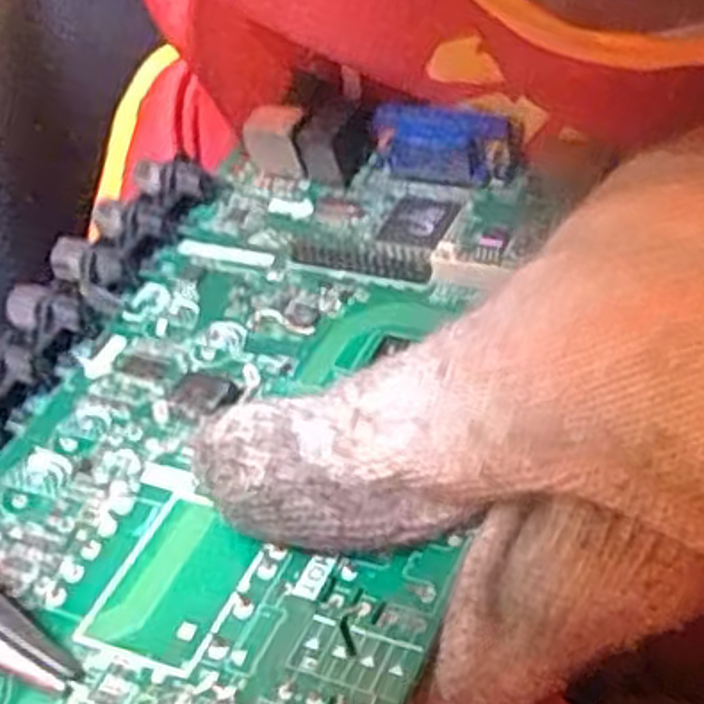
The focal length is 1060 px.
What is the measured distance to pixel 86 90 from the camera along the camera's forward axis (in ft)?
1.326

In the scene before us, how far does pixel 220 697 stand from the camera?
0.485 feet

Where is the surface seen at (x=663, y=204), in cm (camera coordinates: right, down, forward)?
(4.5, -2.1, 14.8)

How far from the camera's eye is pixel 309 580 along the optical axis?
0.520 feet

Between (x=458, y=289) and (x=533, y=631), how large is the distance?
2.91 inches

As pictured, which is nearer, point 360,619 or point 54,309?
point 360,619

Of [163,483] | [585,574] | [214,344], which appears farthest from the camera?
[214,344]

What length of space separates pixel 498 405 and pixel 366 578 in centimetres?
3.2

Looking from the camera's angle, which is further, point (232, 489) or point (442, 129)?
point (442, 129)

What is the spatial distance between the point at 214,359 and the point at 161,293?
0.084 feet

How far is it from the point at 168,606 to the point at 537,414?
0.063 meters

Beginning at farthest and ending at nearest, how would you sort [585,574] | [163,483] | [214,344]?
[214,344]
[163,483]
[585,574]

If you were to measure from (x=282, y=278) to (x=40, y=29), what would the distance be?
23.2 cm

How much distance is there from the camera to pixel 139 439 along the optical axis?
18.9 centimetres

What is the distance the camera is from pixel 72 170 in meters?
0.402

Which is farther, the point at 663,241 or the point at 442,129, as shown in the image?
the point at 442,129

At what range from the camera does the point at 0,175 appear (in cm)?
39.1

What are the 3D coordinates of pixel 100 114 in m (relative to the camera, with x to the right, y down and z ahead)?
(-0.092, -0.087, 0.407)

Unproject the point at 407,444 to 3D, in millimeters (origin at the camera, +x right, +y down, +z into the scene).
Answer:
(8, 13, 152)

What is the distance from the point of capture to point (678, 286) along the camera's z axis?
5.63 inches

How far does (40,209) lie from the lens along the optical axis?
398mm

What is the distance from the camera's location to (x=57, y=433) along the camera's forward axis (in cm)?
19.4
